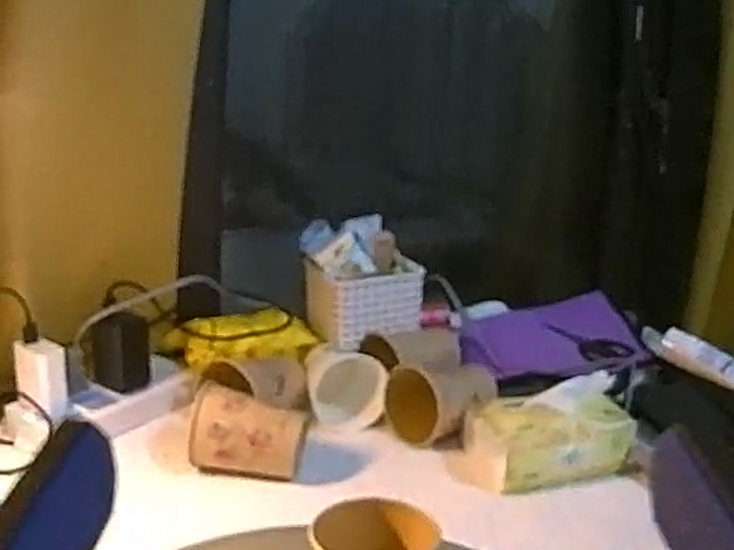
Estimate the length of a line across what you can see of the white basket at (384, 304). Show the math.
Physical size ~ 11.7 cm
Edge pixels: (307, 304), (422, 299)
Size in the image = sqrt((422 - 307)**2 + (304 - 299)**2) = 115 px
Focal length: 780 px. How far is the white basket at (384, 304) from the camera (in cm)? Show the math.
Distance from the camera = focal length * physical size / size in the image = 780 * 11.7 / 115 = 79.4 cm
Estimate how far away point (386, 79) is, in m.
1.010
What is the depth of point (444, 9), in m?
1.075
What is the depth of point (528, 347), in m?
0.797
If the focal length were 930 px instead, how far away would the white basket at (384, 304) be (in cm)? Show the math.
Distance from the camera = focal length * physical size / size in the image = 930 * 11.7 / 115 = 94.6 cm
